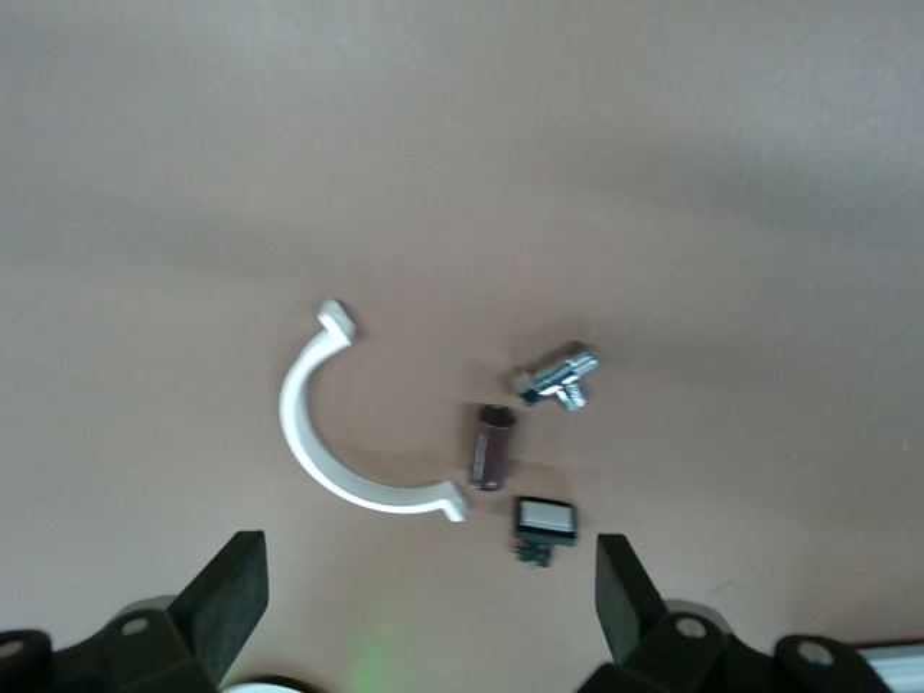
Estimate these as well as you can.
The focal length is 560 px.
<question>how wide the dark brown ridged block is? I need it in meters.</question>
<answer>0.026 m.</answer>
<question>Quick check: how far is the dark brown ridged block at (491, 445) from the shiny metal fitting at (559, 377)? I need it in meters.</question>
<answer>0.072 m.</answer>
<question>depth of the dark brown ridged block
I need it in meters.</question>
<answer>0.412 m.</answer>
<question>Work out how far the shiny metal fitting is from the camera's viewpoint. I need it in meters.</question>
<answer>0.392 m.</answer>
